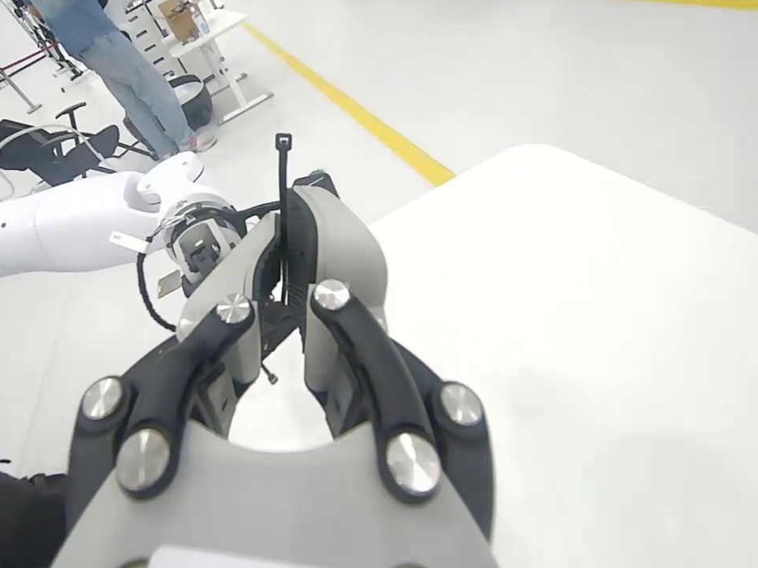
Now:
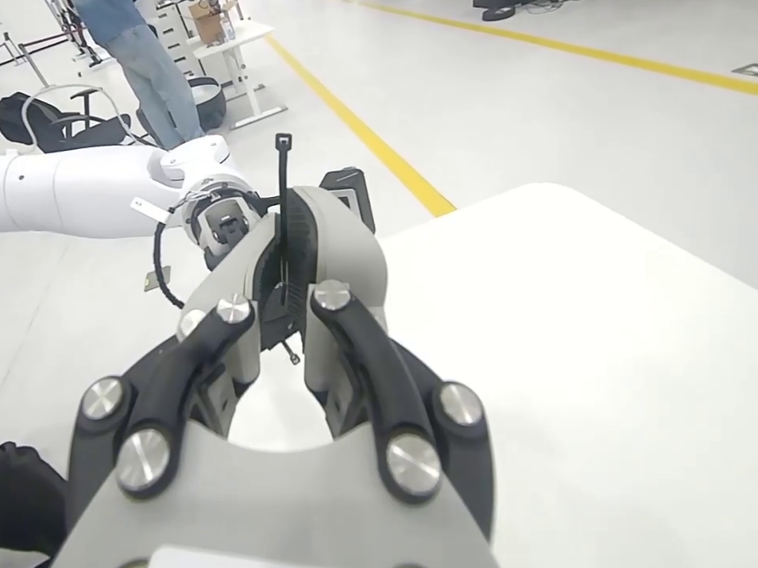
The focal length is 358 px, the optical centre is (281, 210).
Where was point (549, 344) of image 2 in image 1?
[541, 311]
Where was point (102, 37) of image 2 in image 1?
[76, 49]
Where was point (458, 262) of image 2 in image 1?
[447, 239]
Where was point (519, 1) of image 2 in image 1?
out of view
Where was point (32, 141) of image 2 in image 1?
[25, 166]
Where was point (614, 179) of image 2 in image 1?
[609, 120]
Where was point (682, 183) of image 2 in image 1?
[679, 114]
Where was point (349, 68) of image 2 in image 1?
[329, 43]
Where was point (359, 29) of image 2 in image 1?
[335, 1]
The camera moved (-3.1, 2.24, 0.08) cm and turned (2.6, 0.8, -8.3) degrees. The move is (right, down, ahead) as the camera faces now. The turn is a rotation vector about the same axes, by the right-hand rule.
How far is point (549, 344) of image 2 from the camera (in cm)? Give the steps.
Match in image 1: (541, 311)
Lens distortion: small
Corrected for the turn = (541, 311) rotated by (-2.6, -0.8, 8.3) degrees = (519, 364)
Disparity in x = 519 - 549 = -30 px
Pixels from centre = 519 - 281 = 238 px
Depth = (focal length * move right - pixels from centre * move ahead) / disparity = (358 * (-3.1) - 238 * 0.08) / (-30) = (-1109.8 - 19.04) / (-30) = -1128.84 / (-30) = 37.6 cm
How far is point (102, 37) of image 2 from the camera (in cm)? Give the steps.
Match in image 1: (76, 49)
Lens distortion: small
Corrected for the turn = (76, 49) rotated by (-2.6, -0.8, 8.3) degrees = (98, 39)
Disparity in x = 98 - 102 = -4 px, too small to triangulate
Depth ≈ 192.9 cm
